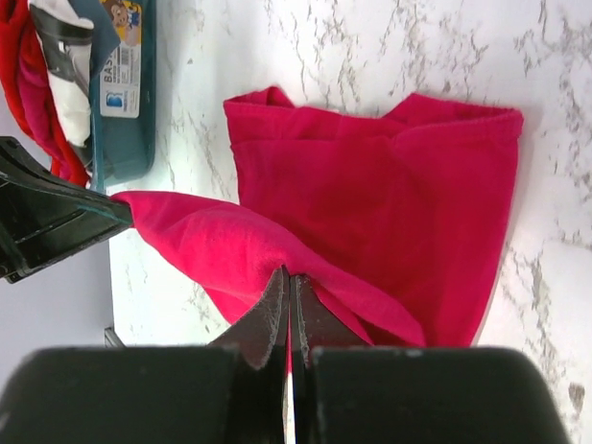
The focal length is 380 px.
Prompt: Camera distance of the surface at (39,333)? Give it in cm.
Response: About 72.6 centimeters from the camera.

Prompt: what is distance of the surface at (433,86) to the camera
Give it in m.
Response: That's 0.223 meters.

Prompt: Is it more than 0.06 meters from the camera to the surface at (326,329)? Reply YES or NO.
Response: YES

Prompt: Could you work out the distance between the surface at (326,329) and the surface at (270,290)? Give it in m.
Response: Roughly 0.034 meters.

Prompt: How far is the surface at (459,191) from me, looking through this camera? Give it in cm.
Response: It's 21.2 centimeters away.

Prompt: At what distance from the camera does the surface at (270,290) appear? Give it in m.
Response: Looks like 0.117 meters.

